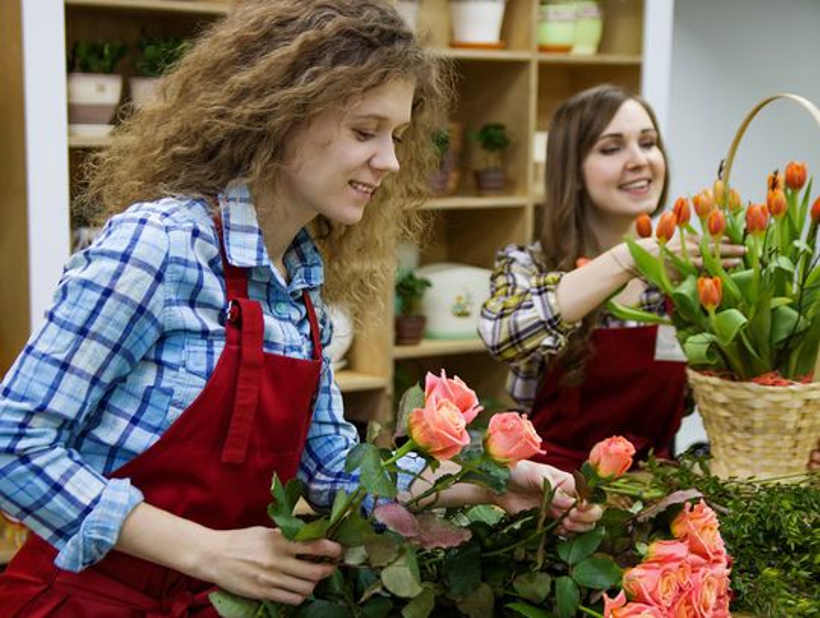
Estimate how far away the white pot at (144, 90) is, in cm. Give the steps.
Endpoints: (128, 82), (159, 82)
True span ≈ 7.4 cm
Apparent span = 159 - 128 = 31 px
Focal length ≈ 1230 px
Distance from the camera = focal length * true span / apparent span = 1230 * 7.4 / 31 = 293.6 cm
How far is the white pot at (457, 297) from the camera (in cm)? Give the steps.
Endpoints: (452, 263), (452, 339)
True span ≈ 21.2 cm
Apparent span = 339 - 263 = 76 px
Distance from the camera = focal length * true span / apparent span = 1230 * 21.2 / 76 = 343.1 cm
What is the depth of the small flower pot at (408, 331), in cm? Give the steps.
Endpoints: (410, 314), (410, 345)
True span ≈ 8.4 cm
Apparent span = 345 - 314 = 31 px
Distance from the camera = focal length * true span / apparent span = 1230 * 8.4 / 31 = 333.3 cm
